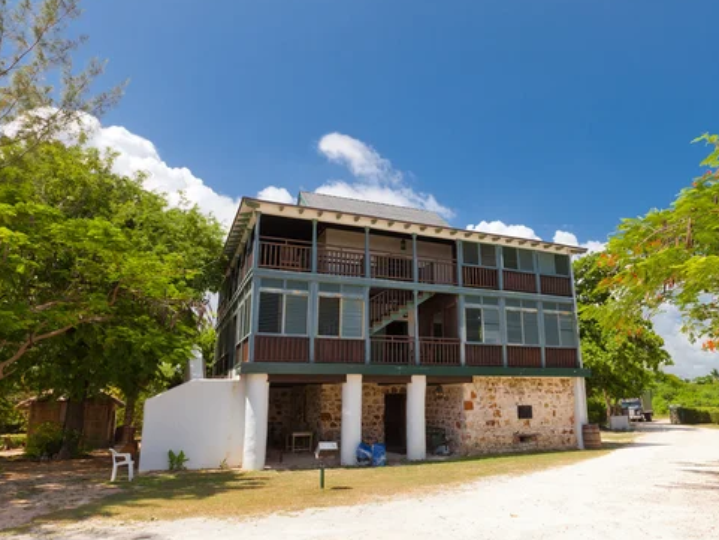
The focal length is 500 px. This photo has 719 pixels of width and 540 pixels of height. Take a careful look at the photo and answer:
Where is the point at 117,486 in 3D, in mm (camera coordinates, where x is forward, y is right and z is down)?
(11236, -5227, 4713)

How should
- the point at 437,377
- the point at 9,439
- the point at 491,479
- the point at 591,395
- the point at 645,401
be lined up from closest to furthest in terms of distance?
1. the point at 491,479
2. the point at 437,377
3. the point at 9,439
4. the point at 591,395
5. the point at 645,401

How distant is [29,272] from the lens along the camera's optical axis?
1378cm

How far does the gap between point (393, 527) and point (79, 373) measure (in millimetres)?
13408

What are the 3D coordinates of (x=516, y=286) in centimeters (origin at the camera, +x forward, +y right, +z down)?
(1773, 568, 60)

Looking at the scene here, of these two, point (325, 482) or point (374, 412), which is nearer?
point (325, 482)

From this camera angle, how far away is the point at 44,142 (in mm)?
10679

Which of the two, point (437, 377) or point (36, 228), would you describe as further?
point (437, 377)

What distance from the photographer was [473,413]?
1622 cm

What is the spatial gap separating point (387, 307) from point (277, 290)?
4.07 metres

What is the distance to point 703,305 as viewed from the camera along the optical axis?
11.7m

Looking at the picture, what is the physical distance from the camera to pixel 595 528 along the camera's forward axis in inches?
255

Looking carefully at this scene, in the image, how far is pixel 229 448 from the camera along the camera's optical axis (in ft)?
46.6

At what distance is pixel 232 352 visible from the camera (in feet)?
57.5

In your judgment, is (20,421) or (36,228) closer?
(36,228)

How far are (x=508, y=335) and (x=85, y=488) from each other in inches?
497

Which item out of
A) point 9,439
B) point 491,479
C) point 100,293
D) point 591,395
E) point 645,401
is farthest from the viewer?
point 645,401

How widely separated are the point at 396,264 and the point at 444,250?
236cm

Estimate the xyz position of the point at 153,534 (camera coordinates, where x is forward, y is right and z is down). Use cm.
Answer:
(691, -275, 356)

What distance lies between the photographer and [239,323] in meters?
16.3

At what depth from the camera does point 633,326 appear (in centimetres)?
1208

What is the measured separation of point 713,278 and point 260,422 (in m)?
11.2

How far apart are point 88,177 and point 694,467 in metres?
20.0
